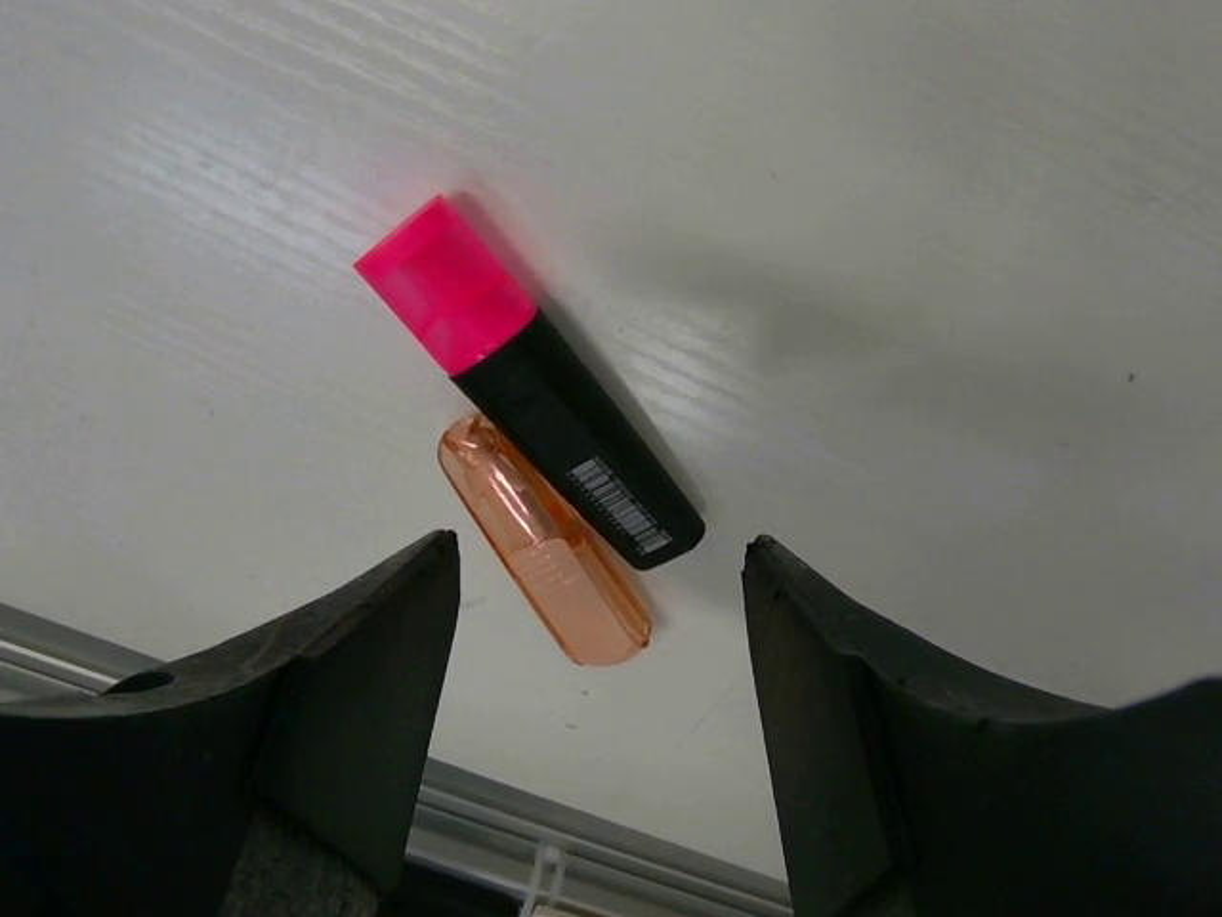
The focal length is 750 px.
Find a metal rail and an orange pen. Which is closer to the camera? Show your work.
Metal rail: at (631, 862), depth: about 30.3 cm
Orange pen: at (545, 545), depth: about 19.6 cm
Compare the depths: 19.6 < 30.3
Closer to the camera: orange pen
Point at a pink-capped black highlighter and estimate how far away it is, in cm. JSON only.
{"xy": [537, 383], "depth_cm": 16.8}
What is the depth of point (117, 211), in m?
0.172
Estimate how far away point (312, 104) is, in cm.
15.4
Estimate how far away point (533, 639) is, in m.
0.233
